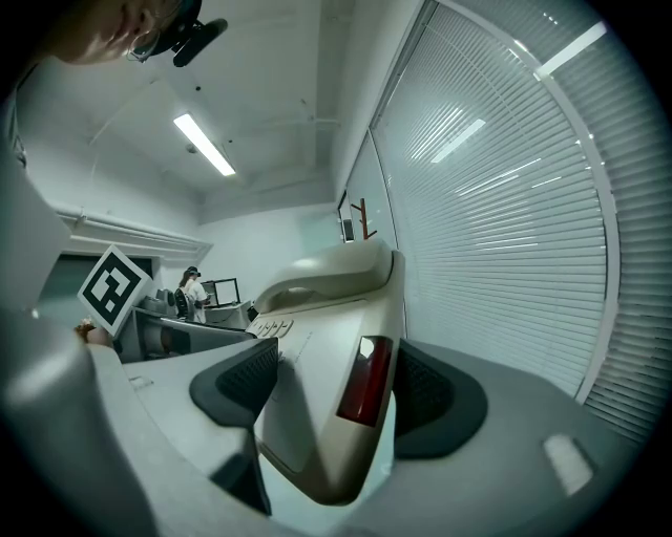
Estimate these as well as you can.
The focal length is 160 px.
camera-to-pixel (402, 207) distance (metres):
0.99
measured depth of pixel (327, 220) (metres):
3.14
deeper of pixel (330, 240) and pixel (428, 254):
pixel (330, 240)
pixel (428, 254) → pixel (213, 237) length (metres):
3.87
